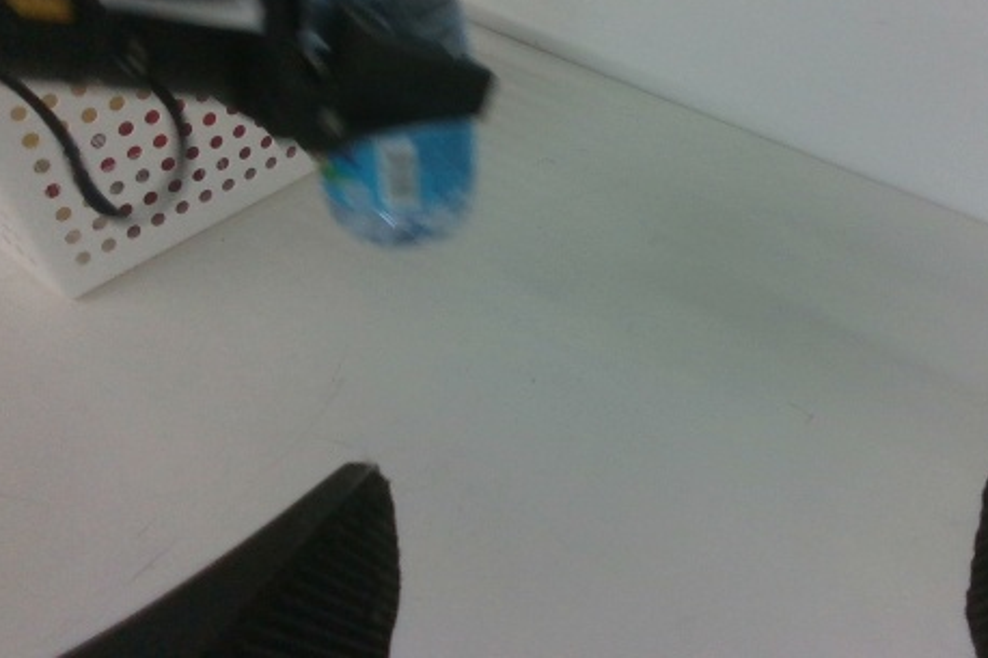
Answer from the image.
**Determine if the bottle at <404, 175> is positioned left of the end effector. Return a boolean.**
true

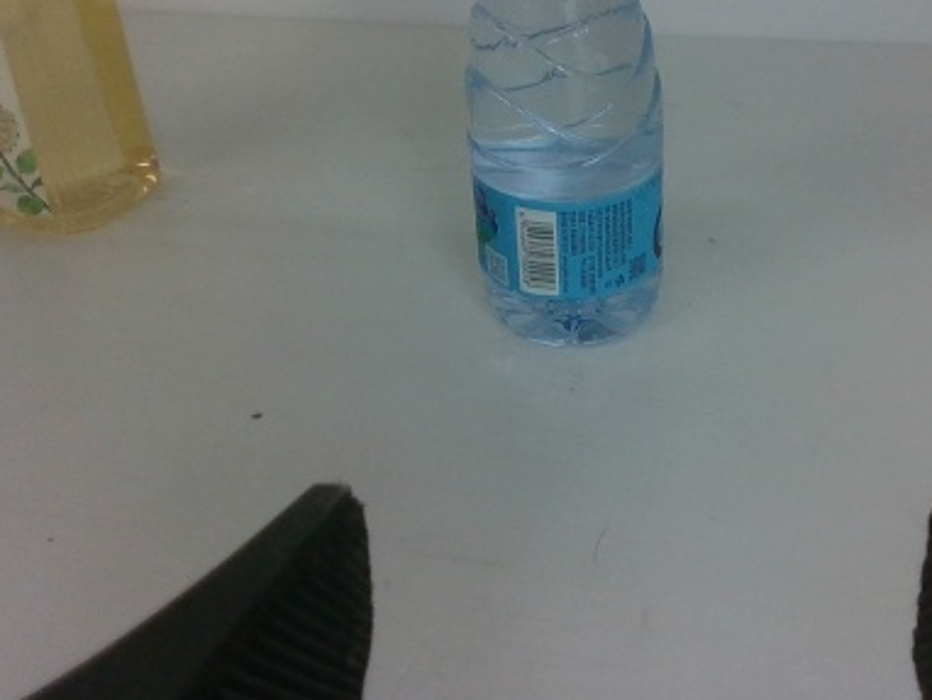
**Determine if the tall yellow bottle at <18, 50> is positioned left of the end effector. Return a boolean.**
true

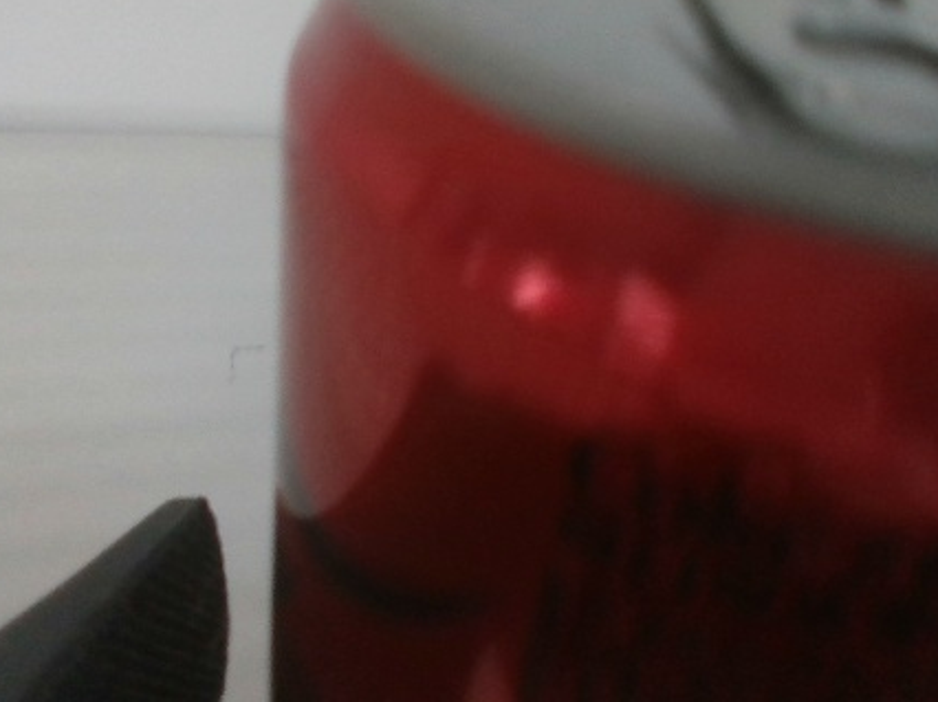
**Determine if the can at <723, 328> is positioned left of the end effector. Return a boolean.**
false

